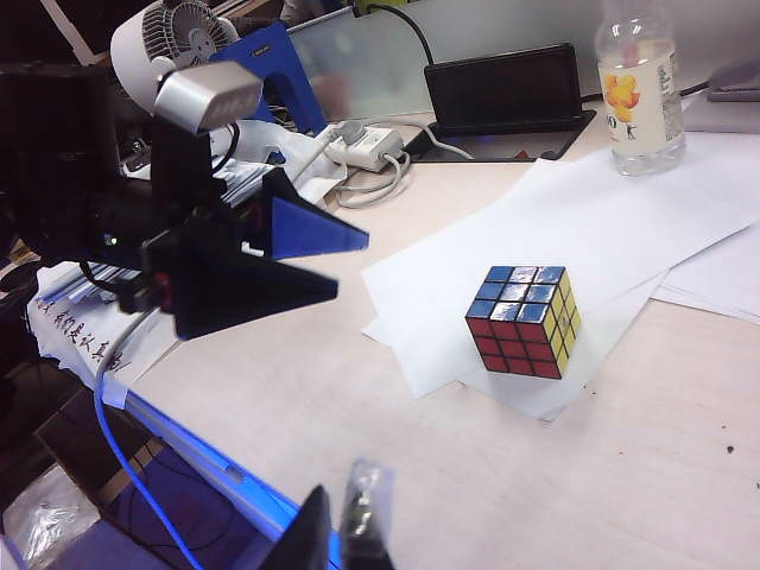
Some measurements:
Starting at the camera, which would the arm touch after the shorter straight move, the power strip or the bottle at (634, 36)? the bottle
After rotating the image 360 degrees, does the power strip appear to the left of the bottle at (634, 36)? yes
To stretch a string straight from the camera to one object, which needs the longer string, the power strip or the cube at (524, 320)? the power strip
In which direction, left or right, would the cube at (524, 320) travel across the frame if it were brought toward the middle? left
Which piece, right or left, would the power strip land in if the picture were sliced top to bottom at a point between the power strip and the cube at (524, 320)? left
